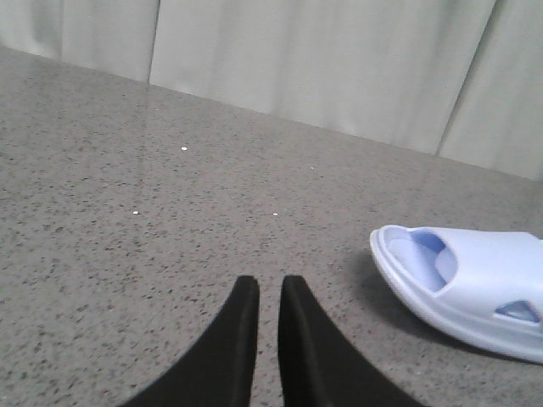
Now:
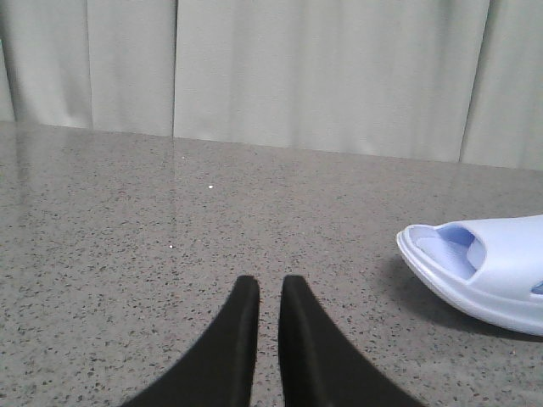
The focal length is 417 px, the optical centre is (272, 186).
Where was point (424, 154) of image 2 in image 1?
[403, 142]
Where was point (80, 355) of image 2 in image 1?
[27, 327]
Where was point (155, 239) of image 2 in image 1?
[119, 202]
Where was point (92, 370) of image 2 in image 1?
[39, 344]
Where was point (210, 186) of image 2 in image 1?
[184, 147]
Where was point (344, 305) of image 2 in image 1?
hidden
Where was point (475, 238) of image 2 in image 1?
[447, 248]
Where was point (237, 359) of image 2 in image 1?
on the gripper
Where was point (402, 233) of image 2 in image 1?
[377, 233]
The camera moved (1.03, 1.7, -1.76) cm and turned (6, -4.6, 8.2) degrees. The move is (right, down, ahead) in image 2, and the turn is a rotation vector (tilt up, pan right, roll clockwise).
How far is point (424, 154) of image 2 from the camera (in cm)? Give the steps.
In image 1: (403, 142)
Lens distortion: small
Without the rotation = (403, 142) rotated by (-6, 4.6, -8.2) degrees = (435, 164)
Shift in x = 435 - 424 = 11 px
Pixels from centre = 435 - 272 = 163 px
Depth = (focal length · move right - pixels from centre · move ahead) / shift = (417 · 1.03 - 163 · (-1.76)) / 11 = (429.51 - (-286.88)) / 11 = 716.39 / 11 = 65.1 cm
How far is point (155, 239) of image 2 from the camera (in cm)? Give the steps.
In image 1: (119, 202)
Lens distortion: small
Without the rotation = (119, 202) rotated by (-6, 4.6, -8.2) degrees = (161, 264)
Shift in y = 264 - 239 = 25 px
Pixels from centre = 264 - 186 = 78 px
Depth = (focal length · move down - pixels from centre · move ahead) / shift = (417 · 1.7 - 78 · (-1.76)) / 25 = (708.9 - (-137.28)) / 25 = 846.18 / 25 = 33.8 cm
